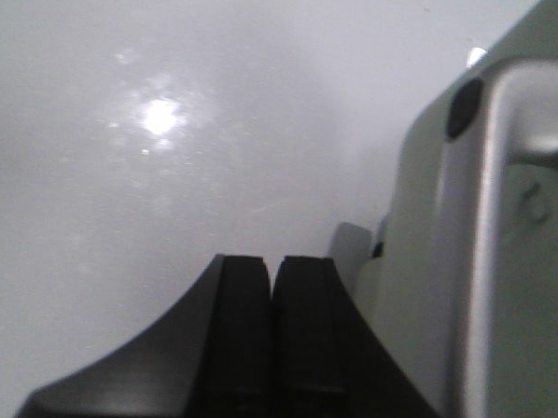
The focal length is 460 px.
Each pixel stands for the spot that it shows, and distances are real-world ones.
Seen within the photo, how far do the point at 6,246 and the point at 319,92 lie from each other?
266mm

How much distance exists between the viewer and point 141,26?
13.85 inches

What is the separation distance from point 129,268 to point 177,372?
24.7 cm

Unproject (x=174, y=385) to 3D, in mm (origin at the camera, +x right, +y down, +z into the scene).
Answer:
(-15, 26, 68)

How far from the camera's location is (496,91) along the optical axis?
160 millimetres

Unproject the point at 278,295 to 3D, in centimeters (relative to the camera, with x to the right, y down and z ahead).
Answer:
(0.0, 1.9, 10.0)

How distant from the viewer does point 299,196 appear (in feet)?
1.20

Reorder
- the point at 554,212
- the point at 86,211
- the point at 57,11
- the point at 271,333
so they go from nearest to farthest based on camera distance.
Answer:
1. the point at 271,333
2. the point at 554,212
3. the point at 86,211
4. the point at 57,11

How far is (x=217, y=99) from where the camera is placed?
360 mm

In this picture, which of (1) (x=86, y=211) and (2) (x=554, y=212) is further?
(1) (x=86, y=211)

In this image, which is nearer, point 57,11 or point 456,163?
point 456,163

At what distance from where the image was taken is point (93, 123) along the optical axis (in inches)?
12.53

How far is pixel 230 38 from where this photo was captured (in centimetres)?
38.0

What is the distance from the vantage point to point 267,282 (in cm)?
10.4

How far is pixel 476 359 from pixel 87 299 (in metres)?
0.23

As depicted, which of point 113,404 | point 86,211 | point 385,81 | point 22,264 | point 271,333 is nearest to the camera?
point 113,404

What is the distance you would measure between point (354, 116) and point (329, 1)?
0.12 m

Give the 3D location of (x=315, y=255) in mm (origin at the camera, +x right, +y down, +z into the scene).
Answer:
(29, 36, 358)

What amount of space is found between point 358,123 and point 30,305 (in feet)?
0.95

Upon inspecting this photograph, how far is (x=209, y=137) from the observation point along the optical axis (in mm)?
349

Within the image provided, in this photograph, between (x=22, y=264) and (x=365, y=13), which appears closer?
(x=22, y=264)

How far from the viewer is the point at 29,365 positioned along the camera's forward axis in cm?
27.0
